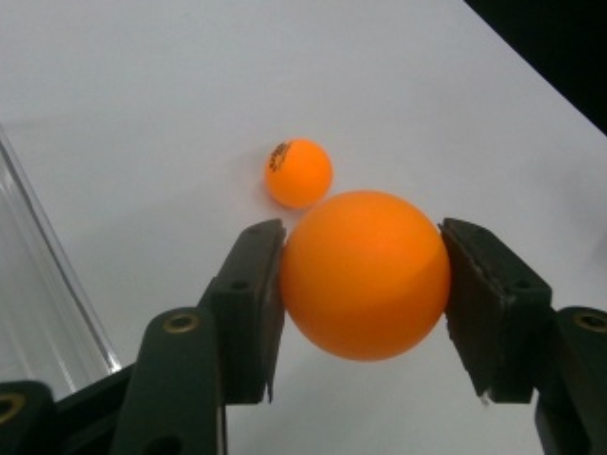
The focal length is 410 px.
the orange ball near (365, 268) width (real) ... 4 cm
